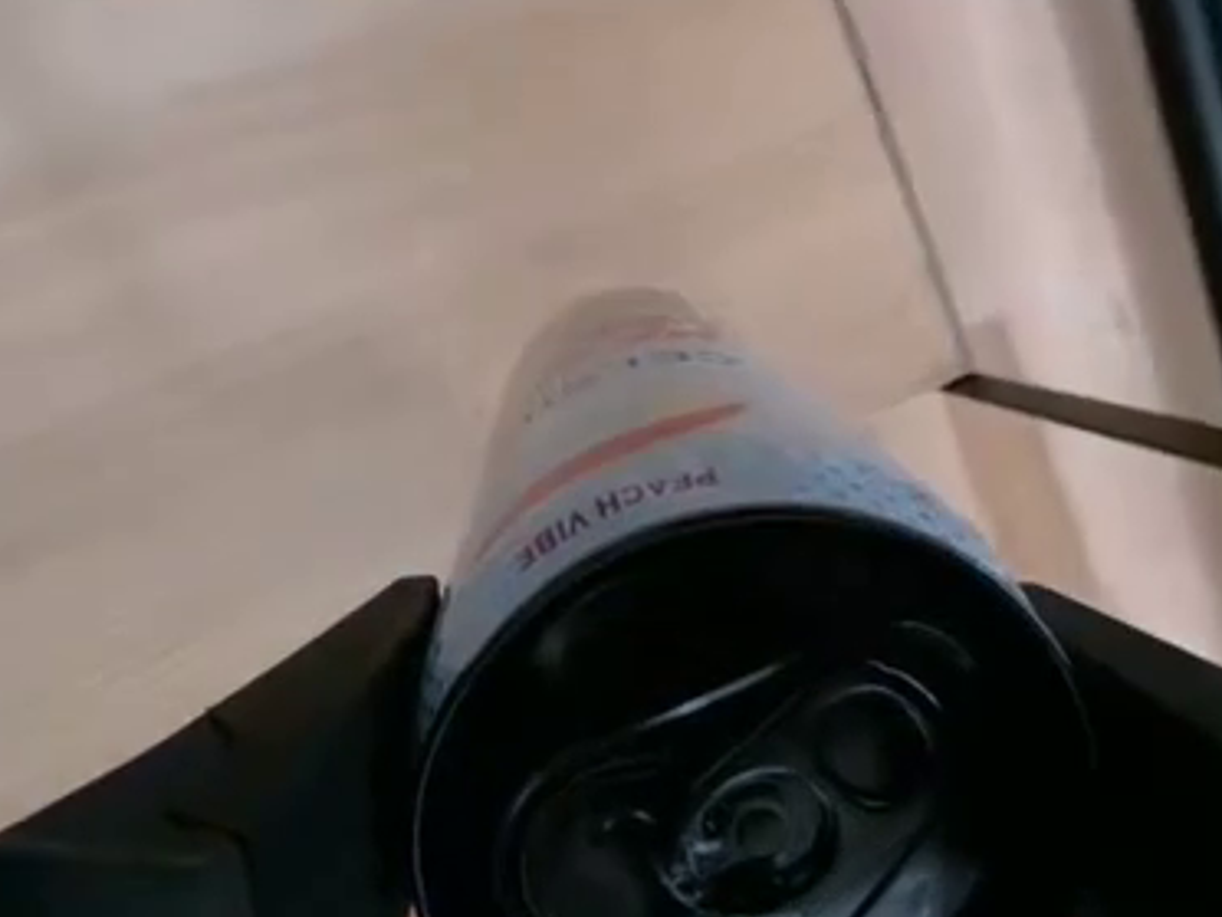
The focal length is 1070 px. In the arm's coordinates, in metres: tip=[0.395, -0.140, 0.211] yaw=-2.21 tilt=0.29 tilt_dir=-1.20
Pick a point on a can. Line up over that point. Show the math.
Can: pixel (753, 774)
Going straight down, the gripper lands at: (751, 621)
Offset right in the image ≈ -0.006 m
Offset up in the image ≈ -0.003 m
Image right, in the arm's axes = (cos(yaw), sin(yaw)) = (cos(-2.21), sin(-2.21)) = (-0.597, -0.803)
Image up, in the arm's axes = (-sin(yaw), cos(yaw)) = (0.803, -0.597)
Move = offset right × image right + offset up × image up = -0.006 × (-0.597, -0.803) + (-0.003) × (0.803, -0.597) = (0.001, 0.007) m
New position = tip + move = (0.395, -0.140) + (0.001, 0.007) = (0.396, -0.133) m
Distance to move = √(0.001² + 0.007²) = 0.007 m
Lined up to begin with (within 0.02 m)? 0.007 < 0.02, so yes
